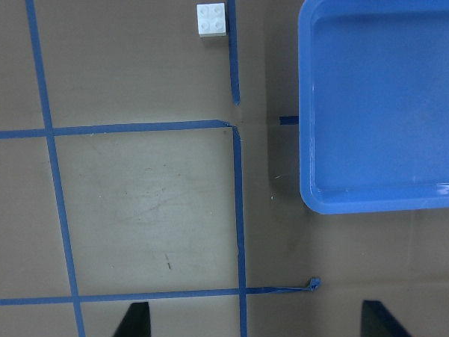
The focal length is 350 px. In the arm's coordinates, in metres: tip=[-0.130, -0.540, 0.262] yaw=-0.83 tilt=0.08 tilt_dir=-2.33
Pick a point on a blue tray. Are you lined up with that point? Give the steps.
Blue tray: pixel (383, 63)
Spot straight below the gripper: (239, 187)
Gap right in the picture ~ 0.164 m
Gap up in the picture ~ 0.143 m
Picture right, in the arm's axes = (cos(yaw), sin(yaw)) = (cos(-0.83), sin(-0.83)) = (0.675, -0.738)
Picture up, in the arm's axes = (-sin(yaw), cos(yaw)) = (0.738, 0.675)
Move = gap right * picture right + gap up * picture up = 0.164 * (0.675, -0.738) + 0.143 * (0.738, 0.675) = (0.216, -0.025) m
Target = tip + move = (-0.130, -0.540) + (0.216, -0.025) = (0.086, -0.565) m
Distance to move = sqrt(0.216**2 + (-0.025)**2) = 0.217 m
Lined up (within 0.02 m)? 0.217 >= 0.02, so no
